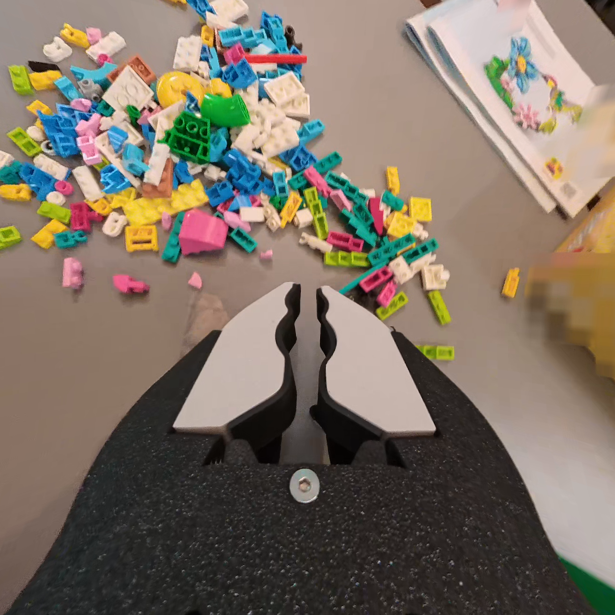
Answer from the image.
**Tell me which of pixel 536,391 and pixel 501,82 sits nearer to the lens.
(A) pixel 536,391 (B) pixel 501,82**
(A)

**What's the range from the camera to pixel 69,503?
(A) 13.2 cm (B) 7.5 cm**
(A)

**What is the direct line distance between pixel 590,481 and pixel 69,503?
(A) 15.3 cm (B) 33.0 cm**
(B)

